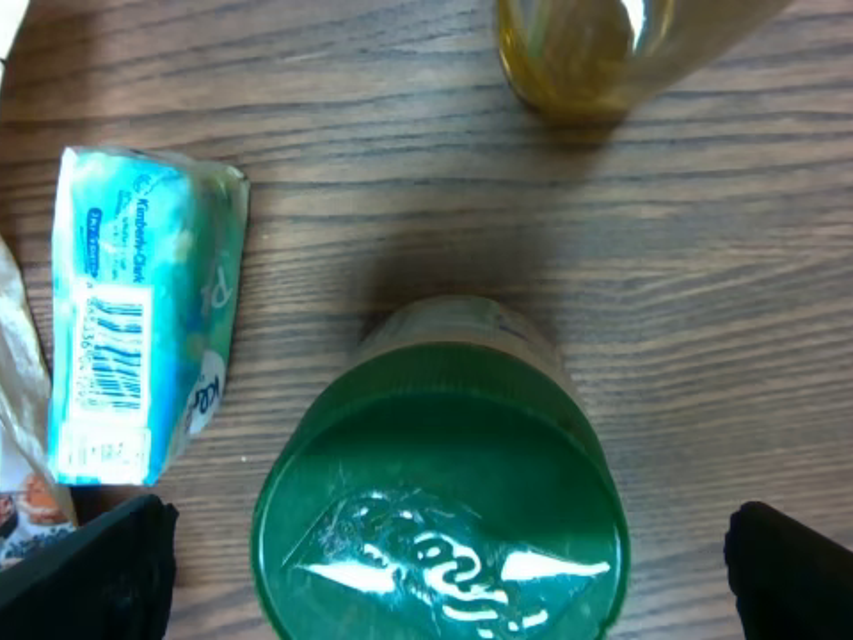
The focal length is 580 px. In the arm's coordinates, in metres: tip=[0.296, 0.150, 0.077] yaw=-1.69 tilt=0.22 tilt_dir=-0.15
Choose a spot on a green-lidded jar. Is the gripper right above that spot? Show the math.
Green-lidded jar: pixel (441, 532)
Where the gripper would land: (464, 525)
Error right in the picture ≈ -0.004 m
Error up in the picture ≈ -0.001 m
Picture right, in the arm's axes = (cos(yaw), sin(yaw)) = (cos(-1.69), sin(-1.69)) = (-0.119, -0.993)
Picture up, in the arm's axes = (-sin(yaw), cos(yaw)) = (0.993, -0.119)
Move = error right * picture right + error up * picture up = -0.004 * (-0.119, -0.993) + (-0.001) * (0.993, -0.119) = (-0.001, 0.004) m
Goal = tip + move = (0.296, 0.150) + (-0.001, 0.004) = (0.295, 0.154) m
Length of the move = sqrt((-0.001)^2 + 0.004^2) = 0.004 m
Lined up (within 0.02 m)? 0.004 < 0.02, so yes
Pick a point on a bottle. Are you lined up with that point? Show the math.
Bottle: pixel (590, 52)
Where the gripper would land: (464, 525)
Error right in the picture ≈ 0.023 m
Error up in the picture ≈ 0.079 m
Picture right, in the arm's axes = (cos(yaw), sin(yaw)) = (cos(-1.69), sin(-1.69)) = (-0.119, -0.993)
Picture up, in the arm's axes = (-sin(yaw), cos(yaw)) = (0.993, -0.119)
Move = error right * picture right + error up * picture up = 0.023 * (-0.119, -0.993) + 0.079 * (0.993, -0.119) = (0.076, -0.032) m
Goal = tip + move = (0.296, 0.150) + (0.076, -0.032) = (0.372, 0.118) m
Length of the move = sqrt(0.076^2 + (-0.032)^2) = 0.082 m
Lined up (within 0.02 m)? 0.082 >= 0.02, so no
